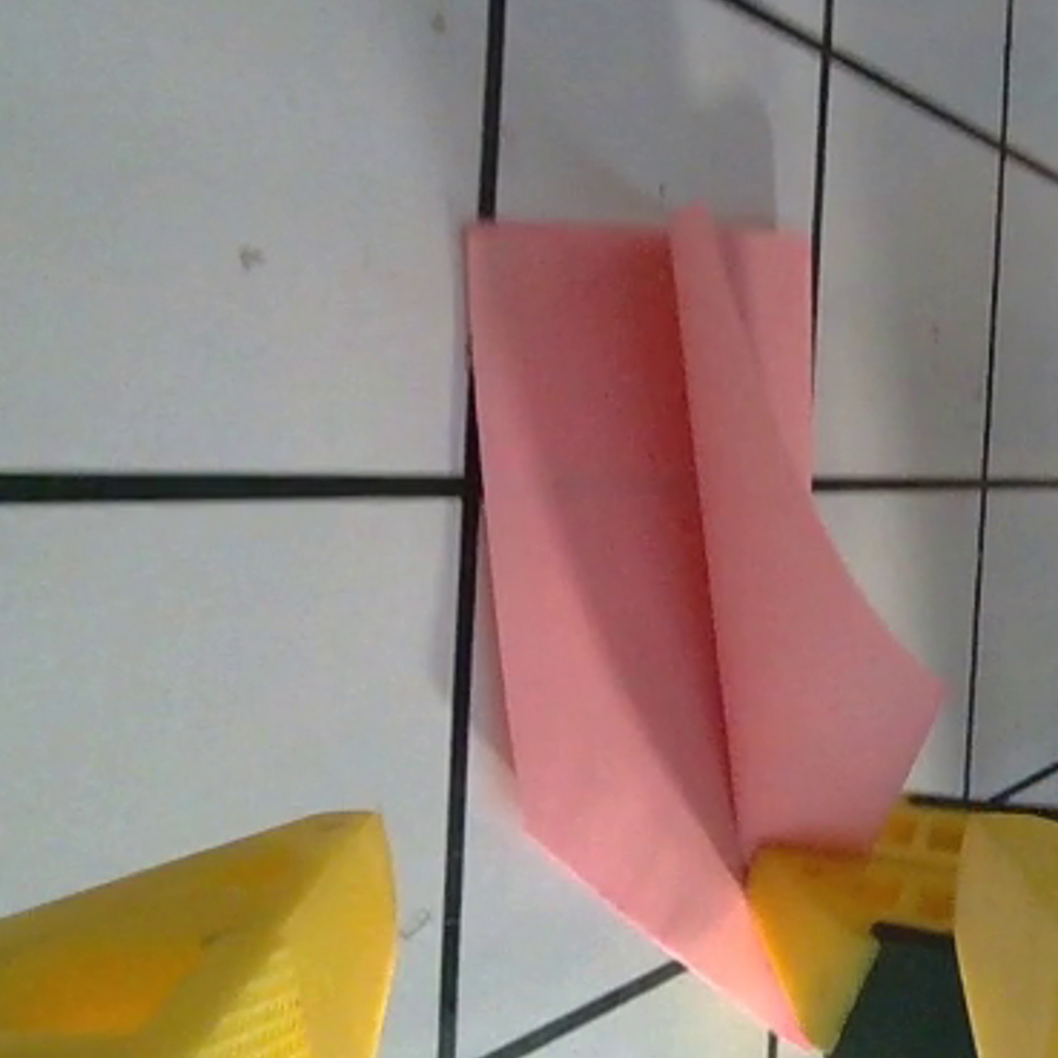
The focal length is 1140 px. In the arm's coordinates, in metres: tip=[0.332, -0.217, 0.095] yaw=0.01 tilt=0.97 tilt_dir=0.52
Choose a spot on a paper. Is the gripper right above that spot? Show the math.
Paper: pixel (712, 703)
Where the gripper would land: (155, 700)
Error right in the image ≈ 0.120 m
Error up in the image ≈ -0.024 m
Image right, in the arm's axes = (cos(yaw), sin(yaw)) = (cos(0.01), sin(0.01)) = (1.000, 0.010)
Image up, in the arm's axes = (-sin(yaw), cos(yaw)) = (-0.010, 1.000)
Move = error right × image right + error up × image up = 0.120 × (1.000, 0.010) + (-0.024) × (-0.010, 1.000) = (0.120, -0.023) m
Goal = tip + move = (0.332, -0.217) + (0.120, -0.023) = (0.452, -0.240) m
Length of the move = √(0.120² + (-0.023)²) = 0.122 m
Lined up (within 0.02 m)? 0.122 ≥ 0.02, so no
